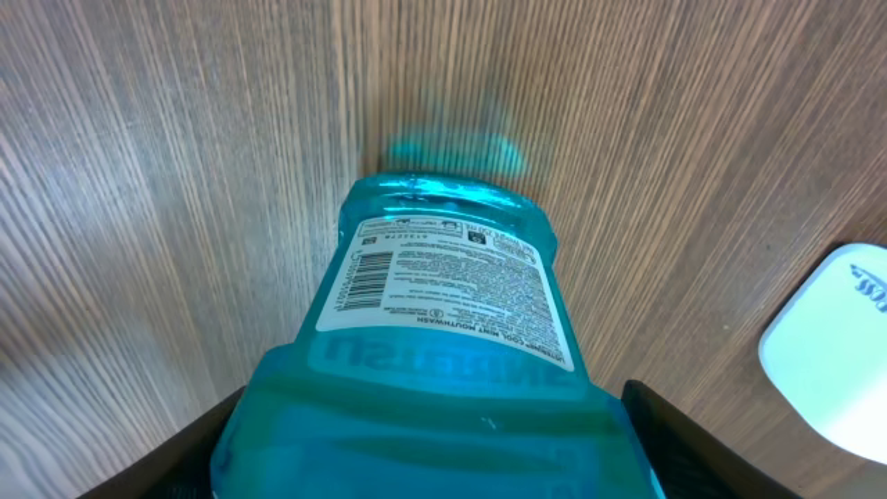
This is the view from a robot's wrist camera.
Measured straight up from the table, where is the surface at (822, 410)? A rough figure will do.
49 mm.
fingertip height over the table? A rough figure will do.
106 mm.
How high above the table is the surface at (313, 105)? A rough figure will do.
0 mm.
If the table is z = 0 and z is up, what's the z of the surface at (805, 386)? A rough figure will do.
37 mm.
